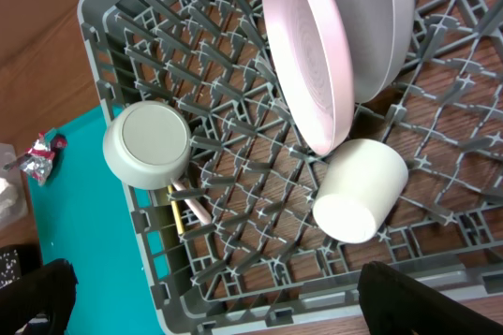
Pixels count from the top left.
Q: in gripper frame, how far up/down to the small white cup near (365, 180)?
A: Down: 53 mm
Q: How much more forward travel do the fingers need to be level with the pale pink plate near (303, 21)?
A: 264 mm
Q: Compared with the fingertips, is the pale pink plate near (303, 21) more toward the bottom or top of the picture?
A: Top
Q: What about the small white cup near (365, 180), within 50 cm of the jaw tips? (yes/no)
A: Yes
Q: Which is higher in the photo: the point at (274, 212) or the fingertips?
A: The point at (274, 212)
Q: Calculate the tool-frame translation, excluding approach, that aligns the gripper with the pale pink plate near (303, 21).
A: Right: 86 mm, up: 76 mm
